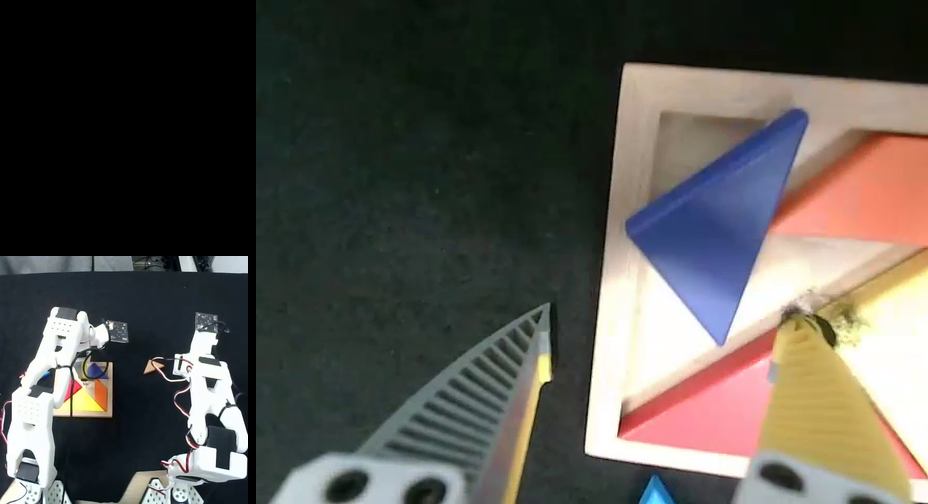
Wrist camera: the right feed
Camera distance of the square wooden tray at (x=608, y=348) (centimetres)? 14.2 centimetres
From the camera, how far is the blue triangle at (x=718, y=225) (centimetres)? 11.4 centimetres
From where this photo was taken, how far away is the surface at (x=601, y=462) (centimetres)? 16.8 centimetres
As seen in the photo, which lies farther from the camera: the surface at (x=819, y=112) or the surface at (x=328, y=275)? the surface at (x=328, y=275)
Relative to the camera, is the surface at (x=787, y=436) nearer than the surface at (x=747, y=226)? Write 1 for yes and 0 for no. 1
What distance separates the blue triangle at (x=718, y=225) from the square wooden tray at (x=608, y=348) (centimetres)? 5.1 centimetres
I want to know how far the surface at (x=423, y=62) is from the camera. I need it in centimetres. 11.8 centimetres
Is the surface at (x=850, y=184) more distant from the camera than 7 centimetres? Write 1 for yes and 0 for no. 1
